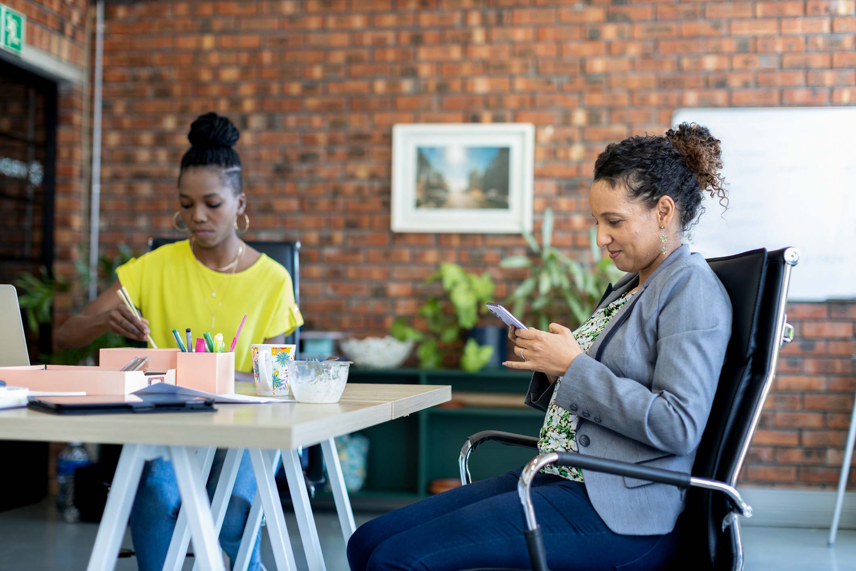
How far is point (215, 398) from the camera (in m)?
1.334
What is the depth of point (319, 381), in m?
1.403
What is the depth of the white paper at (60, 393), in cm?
130.9
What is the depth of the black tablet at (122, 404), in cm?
117.4
